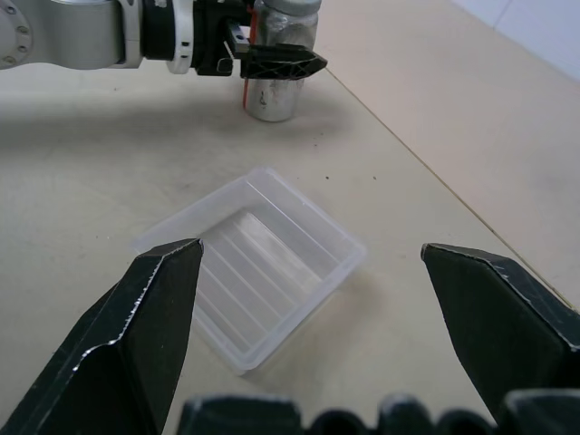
1. How far away from the viewer does the point at <358, 137> sit (cm)? Tell me briefly.
The distance between the lens and the point at <358, 137> is 34.5 cm.
2. State how much farther from the camera the point at <369, 176> is than the point at <532, 311>. (in cm) Tell me briefly.
Depth-wise, the point at <369, 176> exceeds the point at <532, 311> by 25.0 cm.
3. Work out how far the point at <346, 289> is from the point at <532, 311>. (in cm) Tell me briefly.
Between the point at <346, 289> and the point at <532, 311>, the distance is 17.7 cm.
4. Check whether the distance from the camera to the point at <198, 148> exceeds 15 cm. Reply YES or NO.
YES
